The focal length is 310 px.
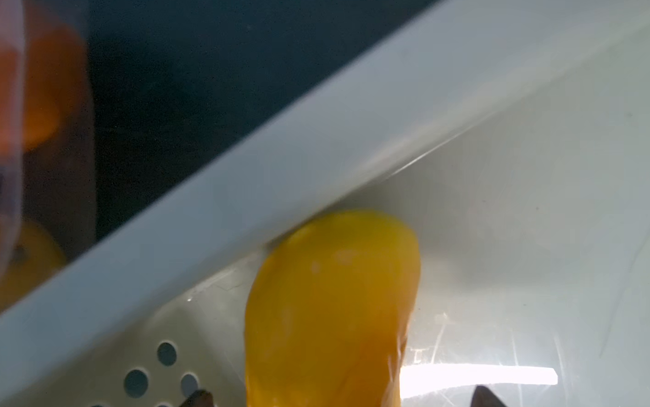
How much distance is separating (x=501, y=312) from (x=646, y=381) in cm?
6.0

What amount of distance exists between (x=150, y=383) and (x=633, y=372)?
0.176m

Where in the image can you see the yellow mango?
(332, 315)

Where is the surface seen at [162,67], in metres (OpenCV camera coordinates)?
(-0.058, -0.045, 0.116)

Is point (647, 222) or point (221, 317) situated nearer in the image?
point (647, 222)

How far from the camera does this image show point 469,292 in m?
0.113

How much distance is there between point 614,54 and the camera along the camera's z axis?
0.304 ft

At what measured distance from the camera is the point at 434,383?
122 millimetres

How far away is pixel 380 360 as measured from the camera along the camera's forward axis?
3.16 inches

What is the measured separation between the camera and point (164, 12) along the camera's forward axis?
114 mm

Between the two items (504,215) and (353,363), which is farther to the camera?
(504,215)

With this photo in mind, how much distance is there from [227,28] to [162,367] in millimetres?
113

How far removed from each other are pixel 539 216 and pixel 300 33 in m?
0.101

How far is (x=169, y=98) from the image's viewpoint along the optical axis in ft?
0.386

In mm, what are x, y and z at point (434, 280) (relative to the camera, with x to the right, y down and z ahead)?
(42, 28, 114)

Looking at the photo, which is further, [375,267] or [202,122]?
[202,122]

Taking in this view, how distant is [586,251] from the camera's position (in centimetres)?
10.3

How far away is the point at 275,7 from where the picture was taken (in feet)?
0.347
